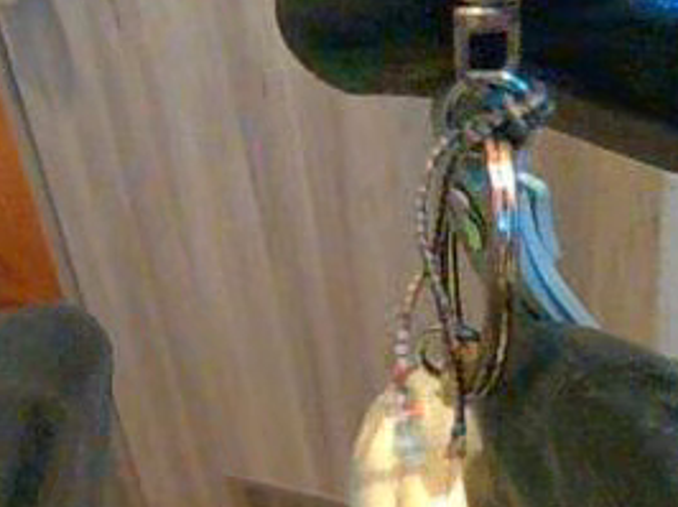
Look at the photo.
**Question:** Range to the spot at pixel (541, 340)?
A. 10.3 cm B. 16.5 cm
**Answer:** A.

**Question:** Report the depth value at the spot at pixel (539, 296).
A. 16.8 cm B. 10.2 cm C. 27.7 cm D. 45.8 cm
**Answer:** B.

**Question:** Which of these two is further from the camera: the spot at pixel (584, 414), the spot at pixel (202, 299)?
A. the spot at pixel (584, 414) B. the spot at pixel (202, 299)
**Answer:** B.

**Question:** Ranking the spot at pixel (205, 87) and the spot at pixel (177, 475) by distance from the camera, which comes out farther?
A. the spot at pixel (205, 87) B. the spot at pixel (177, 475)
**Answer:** B.

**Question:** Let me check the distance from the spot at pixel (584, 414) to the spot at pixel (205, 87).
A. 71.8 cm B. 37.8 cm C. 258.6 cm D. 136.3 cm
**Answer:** A.

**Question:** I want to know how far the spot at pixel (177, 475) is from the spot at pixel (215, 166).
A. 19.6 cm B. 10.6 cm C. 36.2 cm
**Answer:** C.

